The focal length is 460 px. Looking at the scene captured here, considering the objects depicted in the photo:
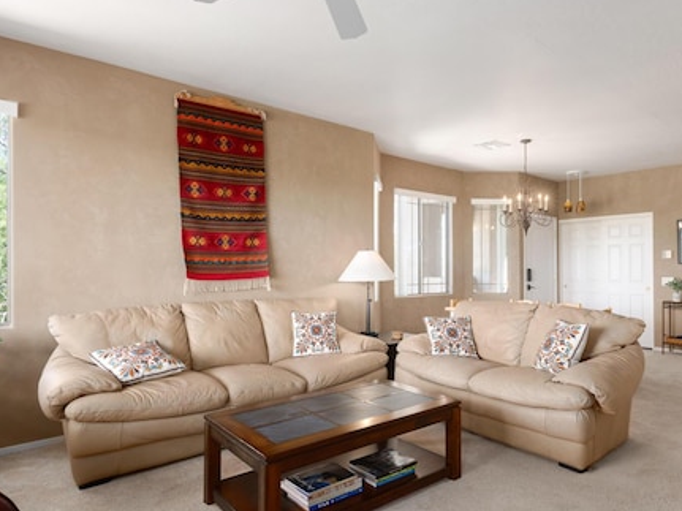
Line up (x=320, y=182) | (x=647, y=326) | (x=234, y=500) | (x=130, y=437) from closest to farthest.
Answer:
1. (x=234, y=500)
2. (x=130, y=437)
3. (x=320, y=182)
4. (x=647, y=326)

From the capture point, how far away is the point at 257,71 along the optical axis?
11.9ft

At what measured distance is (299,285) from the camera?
448 centimetres

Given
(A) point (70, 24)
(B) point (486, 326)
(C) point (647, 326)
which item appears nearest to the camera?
(A) point (70, 24)

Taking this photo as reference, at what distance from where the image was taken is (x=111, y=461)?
2579 mm

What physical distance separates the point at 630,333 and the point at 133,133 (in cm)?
388

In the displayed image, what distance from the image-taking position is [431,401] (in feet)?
8.15

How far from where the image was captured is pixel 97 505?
2342mm

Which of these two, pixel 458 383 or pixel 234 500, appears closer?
pixel 234 500

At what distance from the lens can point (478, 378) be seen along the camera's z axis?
9.52ft

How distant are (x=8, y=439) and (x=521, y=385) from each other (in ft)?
10.8

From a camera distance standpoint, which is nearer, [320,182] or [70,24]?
[70,24]

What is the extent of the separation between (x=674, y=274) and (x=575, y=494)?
206 inches

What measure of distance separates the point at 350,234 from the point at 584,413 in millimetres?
2970

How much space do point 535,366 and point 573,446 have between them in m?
0.75

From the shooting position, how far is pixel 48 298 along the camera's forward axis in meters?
3.33

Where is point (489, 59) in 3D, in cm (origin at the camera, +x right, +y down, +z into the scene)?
(106, -138, 320)

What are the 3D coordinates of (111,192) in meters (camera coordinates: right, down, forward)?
(-1.65, -0.45, 3.58)

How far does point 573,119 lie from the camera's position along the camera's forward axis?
433 centimetres

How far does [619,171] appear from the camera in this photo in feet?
21.3

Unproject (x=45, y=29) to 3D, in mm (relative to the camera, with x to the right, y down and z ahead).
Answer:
(-1821, -1403, 3159)

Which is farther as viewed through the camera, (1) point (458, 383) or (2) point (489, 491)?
(1) point (458, 383)

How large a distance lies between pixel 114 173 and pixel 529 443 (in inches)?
135
